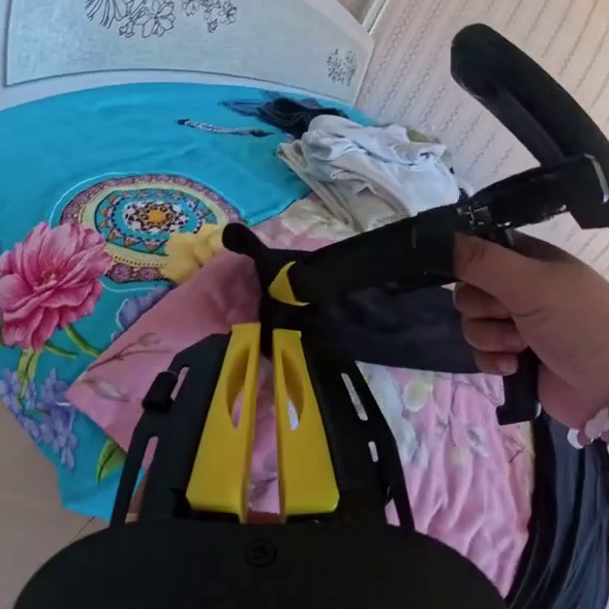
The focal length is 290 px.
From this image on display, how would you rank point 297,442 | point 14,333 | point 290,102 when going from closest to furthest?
point 297,442
point 14,333
point 290,102

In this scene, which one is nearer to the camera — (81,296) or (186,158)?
(81,296)

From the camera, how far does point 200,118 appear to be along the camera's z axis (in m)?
0.427

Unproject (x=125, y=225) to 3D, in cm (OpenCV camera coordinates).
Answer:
(-15.2, -7.0, 21.5)

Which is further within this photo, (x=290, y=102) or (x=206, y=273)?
(x=290, y=102)

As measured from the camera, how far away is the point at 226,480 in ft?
0.194

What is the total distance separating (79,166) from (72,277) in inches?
6.37

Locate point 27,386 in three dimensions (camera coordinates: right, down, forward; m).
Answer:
(-0.182, 0.052, 0.130)

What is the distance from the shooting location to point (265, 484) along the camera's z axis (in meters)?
0.137

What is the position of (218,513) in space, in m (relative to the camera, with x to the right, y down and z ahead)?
(-0.019, 0.048, 0.054)

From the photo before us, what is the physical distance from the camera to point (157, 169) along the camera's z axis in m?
0.284

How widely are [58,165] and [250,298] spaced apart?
26.8 centimetres

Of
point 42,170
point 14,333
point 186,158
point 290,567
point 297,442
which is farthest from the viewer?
point 186,158

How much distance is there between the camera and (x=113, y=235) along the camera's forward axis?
20.4 cm

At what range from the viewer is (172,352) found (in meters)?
0.165

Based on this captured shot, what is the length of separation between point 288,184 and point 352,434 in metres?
0.380

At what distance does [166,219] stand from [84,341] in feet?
0.446

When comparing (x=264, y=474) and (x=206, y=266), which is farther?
(x=206, y=266)

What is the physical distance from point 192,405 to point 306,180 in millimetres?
407

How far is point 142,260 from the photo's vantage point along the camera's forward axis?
0.201 m

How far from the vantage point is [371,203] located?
0.361 m

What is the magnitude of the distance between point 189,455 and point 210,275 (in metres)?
0.157

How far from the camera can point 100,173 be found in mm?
242
